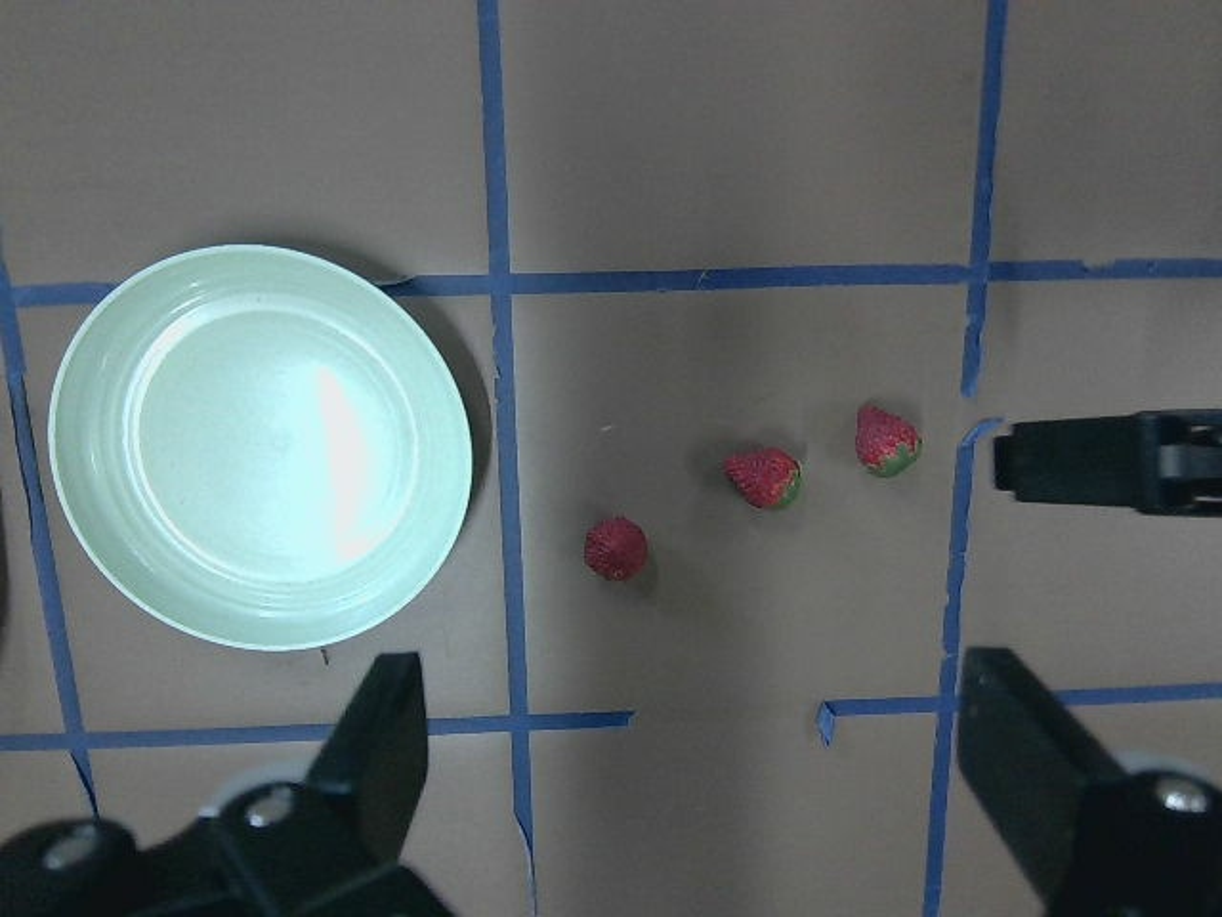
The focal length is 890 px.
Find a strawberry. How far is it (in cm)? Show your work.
Location: (766, 476)
Endpoints: (728, 477), (799, 477)
Span in the image = 799 - 728 = 71 px
Actual span ≈ 3.5 cm
Distance from the camera = focal length · actual span / span in the image = 890 · 3.5 / 71 = 43.9 cm
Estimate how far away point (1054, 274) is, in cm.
44.9
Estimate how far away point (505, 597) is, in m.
0.474
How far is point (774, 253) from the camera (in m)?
0.439
